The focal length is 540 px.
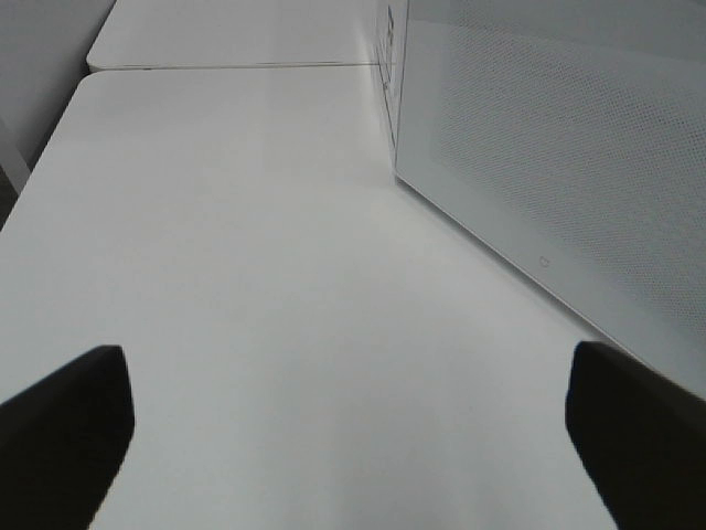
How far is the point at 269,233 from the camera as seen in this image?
0.495m

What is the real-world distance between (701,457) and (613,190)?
293 millimetres

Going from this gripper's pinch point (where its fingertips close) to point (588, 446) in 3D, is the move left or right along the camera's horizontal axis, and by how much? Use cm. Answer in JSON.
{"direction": "right", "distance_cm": 4.9}

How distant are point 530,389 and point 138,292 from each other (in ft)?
1.032

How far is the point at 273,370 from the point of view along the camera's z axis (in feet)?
1.304

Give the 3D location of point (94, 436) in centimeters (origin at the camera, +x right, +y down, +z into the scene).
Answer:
(-4.9, 3.7, 10.4)

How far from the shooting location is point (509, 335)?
41.7 centimetres

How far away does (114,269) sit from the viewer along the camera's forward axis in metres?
0.468

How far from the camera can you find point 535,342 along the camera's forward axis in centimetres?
41.2

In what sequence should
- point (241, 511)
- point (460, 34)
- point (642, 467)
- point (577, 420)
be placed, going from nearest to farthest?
point (642, 467) < point (577, 420) < point (241, 511) < point (460, 34)

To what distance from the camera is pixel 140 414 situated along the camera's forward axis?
14.79 inches

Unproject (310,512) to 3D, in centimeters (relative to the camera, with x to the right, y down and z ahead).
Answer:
(-2.4, 16.3, 32.9)

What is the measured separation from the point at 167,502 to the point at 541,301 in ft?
0.999

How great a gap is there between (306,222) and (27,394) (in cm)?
41.3

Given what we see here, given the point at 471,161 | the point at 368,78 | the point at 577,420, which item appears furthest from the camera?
the point at 368,78

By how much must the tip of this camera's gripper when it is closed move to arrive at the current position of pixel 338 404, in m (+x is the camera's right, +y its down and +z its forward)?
(-0.009, 0.082, 0.257)

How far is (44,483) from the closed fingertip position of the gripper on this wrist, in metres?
0.059

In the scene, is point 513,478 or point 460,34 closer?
point 513,478

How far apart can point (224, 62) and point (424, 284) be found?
1.416ft

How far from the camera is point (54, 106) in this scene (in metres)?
0.653

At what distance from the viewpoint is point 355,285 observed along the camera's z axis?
0.452m

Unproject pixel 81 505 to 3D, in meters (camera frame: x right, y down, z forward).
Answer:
(-0.049, 0.048, 0.100)

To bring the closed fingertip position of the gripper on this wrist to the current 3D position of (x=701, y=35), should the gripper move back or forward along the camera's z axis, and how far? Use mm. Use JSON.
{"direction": "forward", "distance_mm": 145}

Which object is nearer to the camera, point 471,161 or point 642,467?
point 642,467

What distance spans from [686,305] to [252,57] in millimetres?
576

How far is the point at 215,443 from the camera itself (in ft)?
1.184

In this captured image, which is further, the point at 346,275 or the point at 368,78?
the point at 368,78
